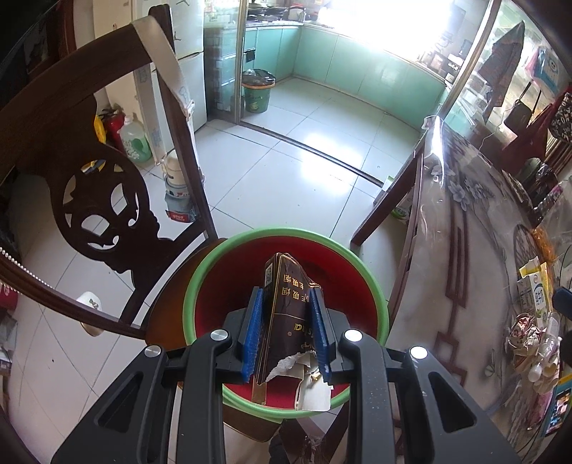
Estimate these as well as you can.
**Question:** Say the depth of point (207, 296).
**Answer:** 0.260 metres.

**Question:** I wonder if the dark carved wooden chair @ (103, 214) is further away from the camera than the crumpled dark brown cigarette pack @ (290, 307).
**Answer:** Yes.

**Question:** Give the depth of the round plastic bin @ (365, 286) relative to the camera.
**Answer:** 0.272 metres.

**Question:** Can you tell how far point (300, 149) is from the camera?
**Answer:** 1.410 metres.

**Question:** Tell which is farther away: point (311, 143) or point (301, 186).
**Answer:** Point (311, 143).

